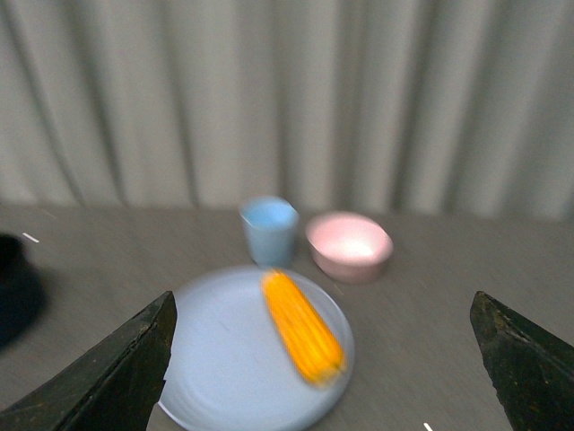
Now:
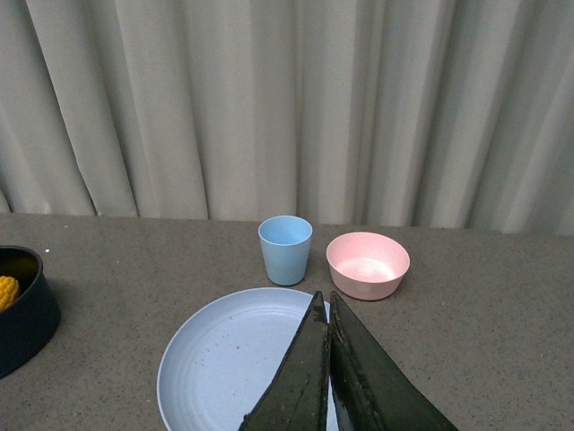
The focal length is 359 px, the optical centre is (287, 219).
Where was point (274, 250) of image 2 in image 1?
[260, 235]
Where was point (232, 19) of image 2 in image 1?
[215, 5]
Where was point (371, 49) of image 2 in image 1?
[353, 37]
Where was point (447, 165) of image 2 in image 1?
[427, 152]
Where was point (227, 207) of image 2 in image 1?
[212, 193]
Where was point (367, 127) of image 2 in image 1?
[349, 114]
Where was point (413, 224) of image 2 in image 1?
[395, 209]
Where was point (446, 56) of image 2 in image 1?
[425, 44]
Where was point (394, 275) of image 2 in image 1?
[376, 258]
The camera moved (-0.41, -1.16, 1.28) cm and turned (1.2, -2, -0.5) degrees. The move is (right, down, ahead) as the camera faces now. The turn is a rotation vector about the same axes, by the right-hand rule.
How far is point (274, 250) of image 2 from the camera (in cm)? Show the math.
Same point in image 1: (260, 235)
Lens distortion: small
Corrected for the turn = (260, 235) rotated by (-1.2, 2, 0.5) degrees = (272, 242)
Shift in y = 242 − 250 = -8 px, too small to triangulate
Depth by eye ≈ 48.6 cm
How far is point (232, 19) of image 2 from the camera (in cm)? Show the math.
Same point in image 1: (215, 5)
Lens distortion: small
Corrected for the turn = (215, 5) rotated by (-1.2, 2, 0.5) degrees = (231, 16)
Shift in y = 16 − 19 = -3 px, too small to triangulate
Depth by eye ≈ 51.0 cm
